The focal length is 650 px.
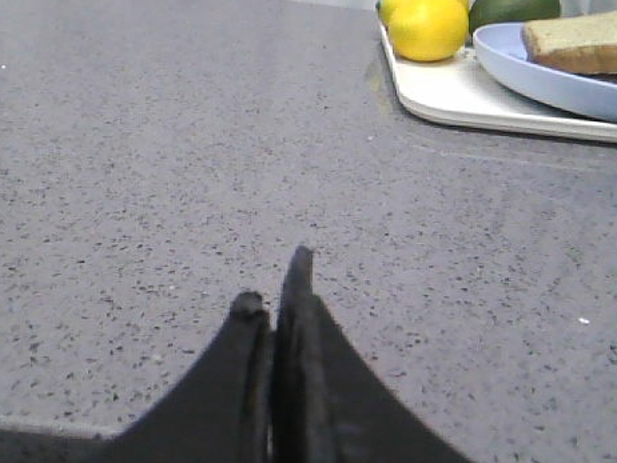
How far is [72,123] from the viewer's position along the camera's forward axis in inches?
14.71

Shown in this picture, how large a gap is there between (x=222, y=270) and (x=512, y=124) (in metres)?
0.249

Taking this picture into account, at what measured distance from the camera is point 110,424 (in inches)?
7.44

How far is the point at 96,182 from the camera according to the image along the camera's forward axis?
31.5cm

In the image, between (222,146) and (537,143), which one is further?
(537,143)

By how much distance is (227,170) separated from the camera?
0.342 m

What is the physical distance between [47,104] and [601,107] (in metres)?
0.349

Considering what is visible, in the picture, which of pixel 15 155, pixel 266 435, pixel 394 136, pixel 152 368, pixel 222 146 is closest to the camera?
pixel 266 435

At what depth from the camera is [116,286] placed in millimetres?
245

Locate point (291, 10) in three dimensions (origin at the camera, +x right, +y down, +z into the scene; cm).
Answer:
(-1.8, -24.1, 69.9)

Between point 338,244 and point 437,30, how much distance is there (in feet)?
1.022

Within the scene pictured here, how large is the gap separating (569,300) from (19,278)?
0.707 ft

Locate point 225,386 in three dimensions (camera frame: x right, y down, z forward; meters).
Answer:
(-0.011, 0.020, 0.085)

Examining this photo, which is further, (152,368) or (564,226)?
(564,226)

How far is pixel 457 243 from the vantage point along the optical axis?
0.301m

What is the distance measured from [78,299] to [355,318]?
10.1cm

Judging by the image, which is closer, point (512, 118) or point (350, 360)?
point (350, 360)

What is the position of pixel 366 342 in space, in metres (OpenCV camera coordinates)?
(0.020, 0.039, 0.235)

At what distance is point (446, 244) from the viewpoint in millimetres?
300

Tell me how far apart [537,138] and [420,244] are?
0.185 meters

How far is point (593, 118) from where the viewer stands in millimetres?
449

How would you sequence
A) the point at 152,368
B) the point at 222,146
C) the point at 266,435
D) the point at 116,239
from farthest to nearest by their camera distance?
the point at 222,146 → the point at 116,239 → the point at 152,368 → the point at 266,435

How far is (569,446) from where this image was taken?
0.673 ft
